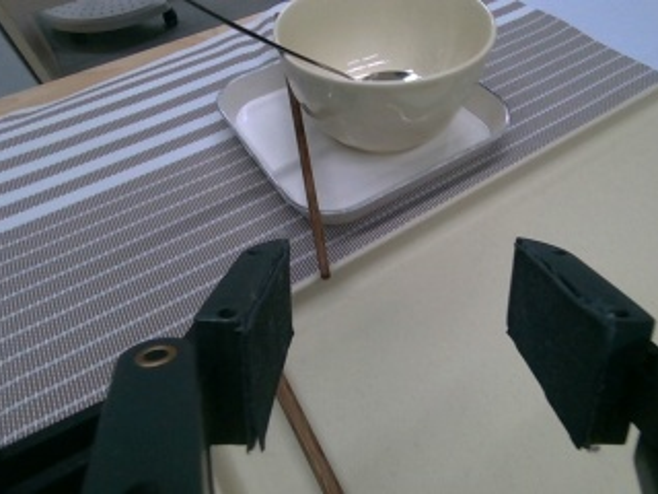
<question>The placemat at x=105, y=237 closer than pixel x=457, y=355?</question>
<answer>no</answer>
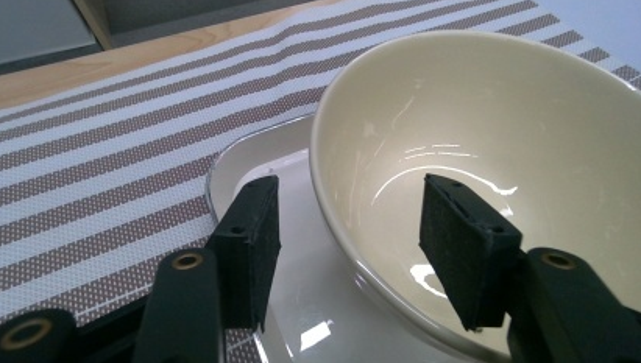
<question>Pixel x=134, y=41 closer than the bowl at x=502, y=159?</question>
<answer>no</answer>
